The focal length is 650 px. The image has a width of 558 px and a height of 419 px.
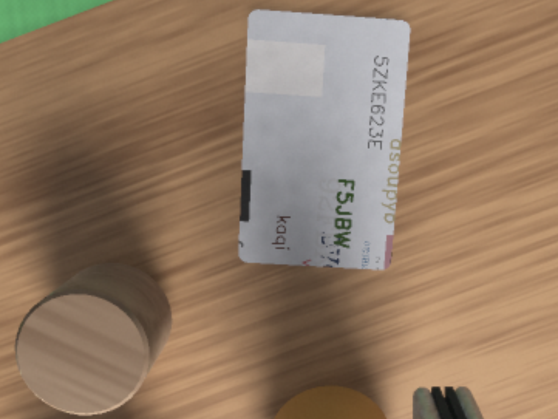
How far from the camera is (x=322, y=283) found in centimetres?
23.1

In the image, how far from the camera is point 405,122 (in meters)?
0.220

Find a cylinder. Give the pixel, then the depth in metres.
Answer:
(93, 339), 0.203 metres

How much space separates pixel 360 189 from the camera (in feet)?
0.734

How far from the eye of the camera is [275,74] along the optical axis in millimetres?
219

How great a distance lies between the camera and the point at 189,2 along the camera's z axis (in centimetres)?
21.7

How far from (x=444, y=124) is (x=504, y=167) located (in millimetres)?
26

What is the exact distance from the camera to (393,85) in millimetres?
217

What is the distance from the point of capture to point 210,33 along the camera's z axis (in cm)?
21.9

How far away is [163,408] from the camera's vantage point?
0.243 meters

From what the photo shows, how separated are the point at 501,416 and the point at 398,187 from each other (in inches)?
3.76

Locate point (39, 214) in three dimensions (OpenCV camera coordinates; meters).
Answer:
(-0.082, 0.002, 0.233)

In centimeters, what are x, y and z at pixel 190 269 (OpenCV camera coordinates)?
(-3.1, 2.1, 23.3)

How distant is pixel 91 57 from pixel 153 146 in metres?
0.035

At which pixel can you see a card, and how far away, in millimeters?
(322, 139), 222 millimeters
